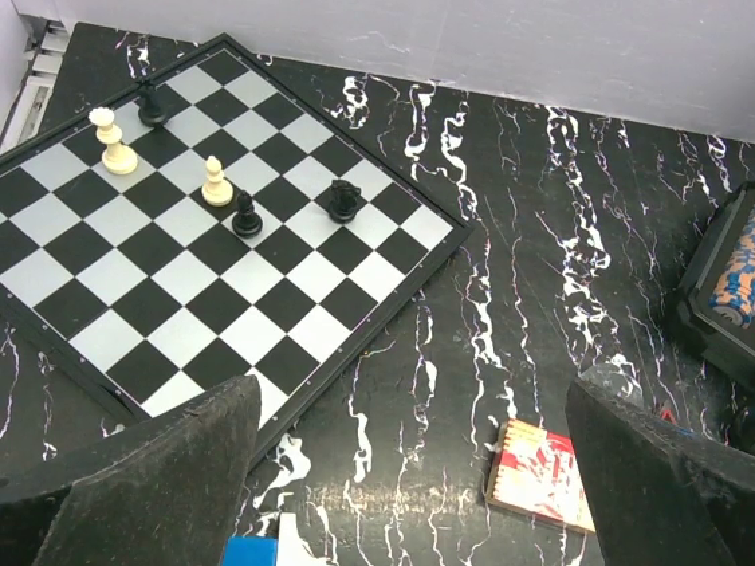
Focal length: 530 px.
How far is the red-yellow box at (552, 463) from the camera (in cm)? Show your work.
Actual size ~ 6.8 cm
Endpoints: (536, 517), (561, 434)
Size in pixels = sqrt((561 - 536)**2 + (517 - 434)**2) = 87 px
Depth = focal length * actual size / size in pixels = 530 * 6.8 / 87 = 41.4 cm
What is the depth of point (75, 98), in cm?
46.9
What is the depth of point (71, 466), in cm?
8.2
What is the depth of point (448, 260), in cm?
49.2
